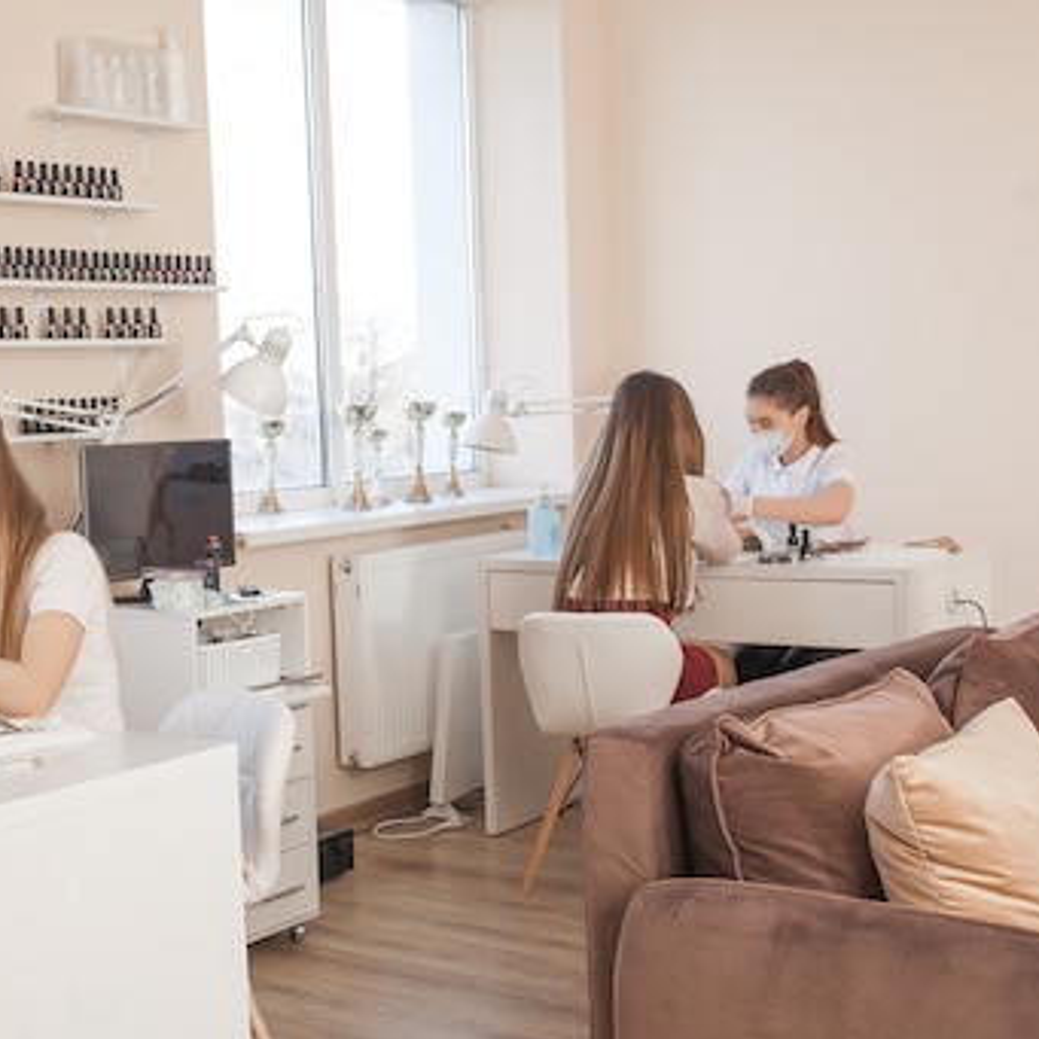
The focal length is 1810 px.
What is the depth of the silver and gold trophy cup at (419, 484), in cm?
552.9
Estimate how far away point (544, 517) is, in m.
4.96
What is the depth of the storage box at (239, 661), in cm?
408.6
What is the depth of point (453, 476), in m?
5.73
